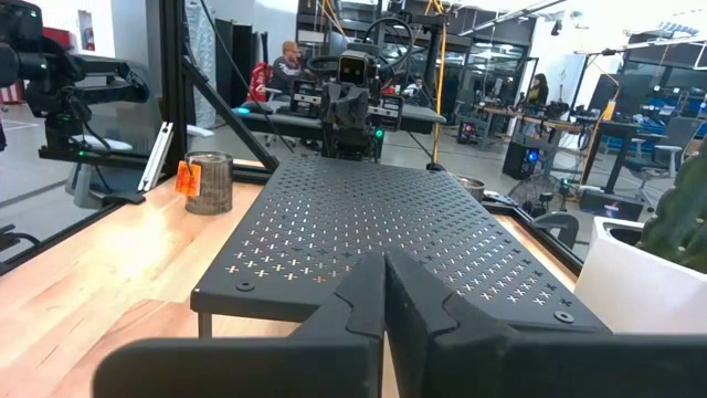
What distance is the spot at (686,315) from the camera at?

27.0 centimetres

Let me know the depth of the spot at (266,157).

75.1 centimetres

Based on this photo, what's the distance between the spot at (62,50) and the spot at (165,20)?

19.6 centimetres

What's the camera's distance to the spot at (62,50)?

65.2 centimetres

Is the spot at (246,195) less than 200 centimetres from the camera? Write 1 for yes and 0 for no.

1

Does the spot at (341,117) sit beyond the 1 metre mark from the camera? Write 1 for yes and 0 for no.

0

